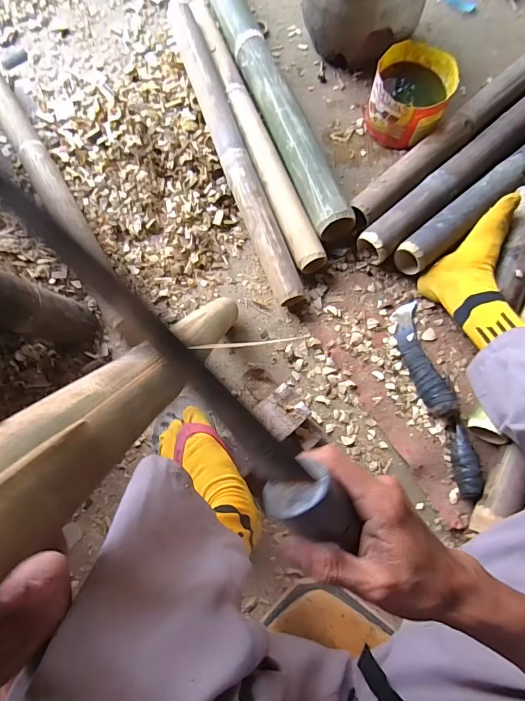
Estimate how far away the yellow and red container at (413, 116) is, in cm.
77.0
